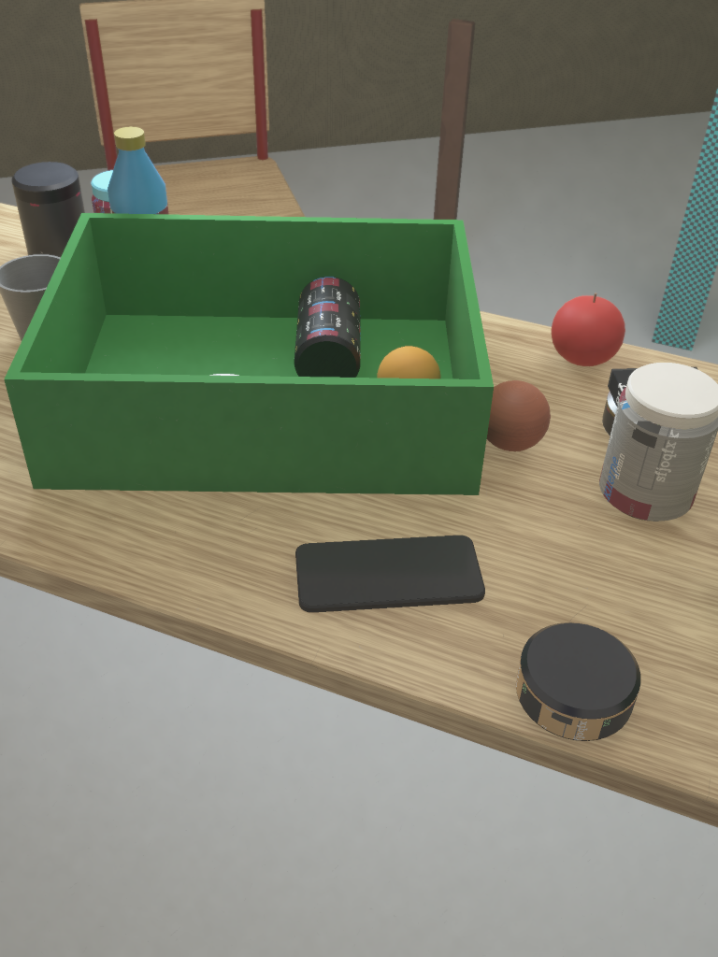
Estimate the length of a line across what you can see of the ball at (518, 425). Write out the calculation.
Real size ≈ 6.3 cm
Edge pixels: (515, 450), (524, 382)
Size in the image = √((524 - 515)² + (450 - 382)²) = 69 px
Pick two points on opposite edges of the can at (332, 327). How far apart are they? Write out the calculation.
Real size ≈ 6.3 cm
Edge pixels: (296, 327), (359, 327)
Size in the image = 359 - 296 = 63 px
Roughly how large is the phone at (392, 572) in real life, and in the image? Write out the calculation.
Real size ≈ 14.9 cm
Edge pixels: (297, 578), (478, 567)
Size in the image = √((478 - 297)² + (578 - 567)²) = 181 px
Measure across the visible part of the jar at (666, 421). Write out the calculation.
Real size ≈ 13.7 cm
Edge pixels: (642, 520), (680, 364)
Size in the image = √((680 - 642)² + (520 - 364)²) = 161 px
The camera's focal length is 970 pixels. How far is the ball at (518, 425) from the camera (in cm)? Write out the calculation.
Depth = focal length × real size / size in the image = 970 × 6.3 / 69 = 88.6 cm
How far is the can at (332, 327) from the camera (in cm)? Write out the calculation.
Depth = focal length × real size / size in the image = 970 × 6.3 / 63 = 97.0 cm
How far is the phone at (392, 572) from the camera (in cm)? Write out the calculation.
Depth = focal length × real size / size in the image = 970 × 14.9 / 181 = 79.9 cm
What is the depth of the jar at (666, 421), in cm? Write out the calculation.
Depth = focal length × real size / size in the image = 970 × 13.7 / 161 = 82.5 cm
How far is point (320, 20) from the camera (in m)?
3.416
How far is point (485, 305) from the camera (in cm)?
287.4
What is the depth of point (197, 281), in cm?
106.0
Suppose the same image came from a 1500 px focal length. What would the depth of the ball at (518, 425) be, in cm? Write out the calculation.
Depth = focal length × real size / size in the image = 1500 × 6.3 / 69 = 137.0 cm
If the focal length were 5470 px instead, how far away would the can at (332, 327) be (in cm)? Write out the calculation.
Depth = focal length × real size / size in the image = 5470 × 6.3 / 63 = 547.0 cm
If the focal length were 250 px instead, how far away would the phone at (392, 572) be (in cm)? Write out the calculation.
Depth = focal length × real size / size in the image = 250 × 14.9 / 181 = 20.6 cm
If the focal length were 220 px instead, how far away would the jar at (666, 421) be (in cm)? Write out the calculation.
Depth = focal length × real size / size in the image = 220 × 13.7 / 161 = 18.7 cm
